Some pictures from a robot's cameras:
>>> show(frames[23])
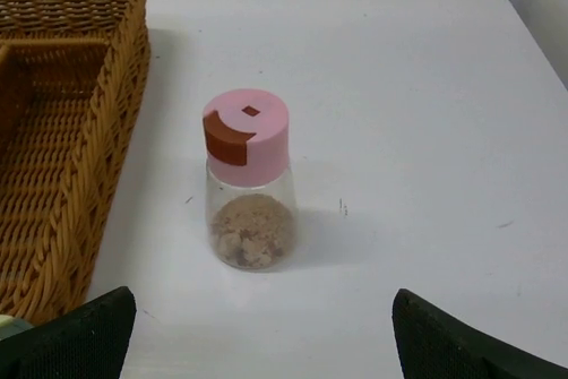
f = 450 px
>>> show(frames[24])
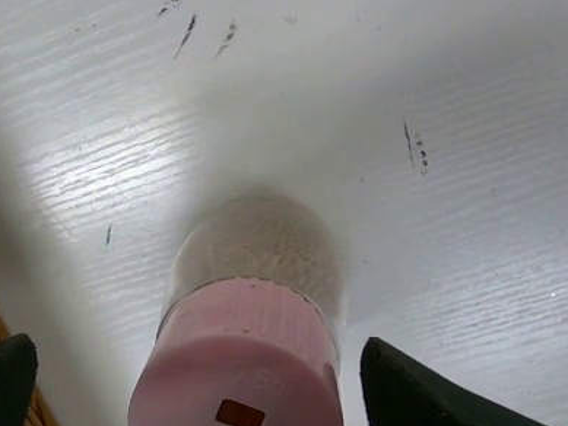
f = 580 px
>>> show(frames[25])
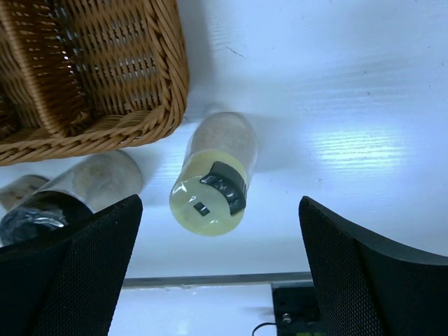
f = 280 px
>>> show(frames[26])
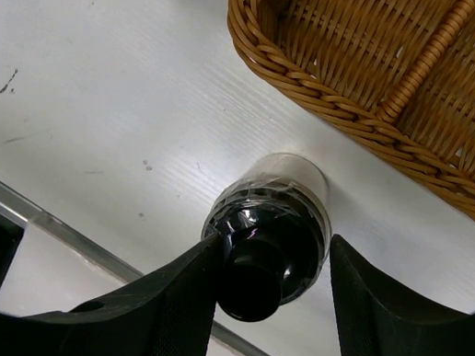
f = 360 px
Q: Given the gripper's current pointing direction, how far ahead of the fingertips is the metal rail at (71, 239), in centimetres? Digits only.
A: 7.7
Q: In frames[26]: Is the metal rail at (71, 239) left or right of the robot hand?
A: left
